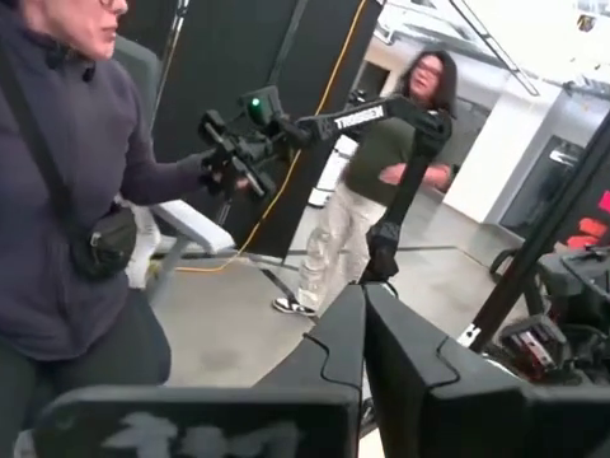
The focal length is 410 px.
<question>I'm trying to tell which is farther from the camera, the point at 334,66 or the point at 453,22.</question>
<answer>The point at 453,22</answer>
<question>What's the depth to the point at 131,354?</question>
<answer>0.75 m</answer>
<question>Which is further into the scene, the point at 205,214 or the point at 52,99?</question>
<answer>The point at 205,214</answer>
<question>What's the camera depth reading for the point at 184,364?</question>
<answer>1.65 m</answer>
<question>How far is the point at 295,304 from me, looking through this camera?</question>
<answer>2.37 m</answer>
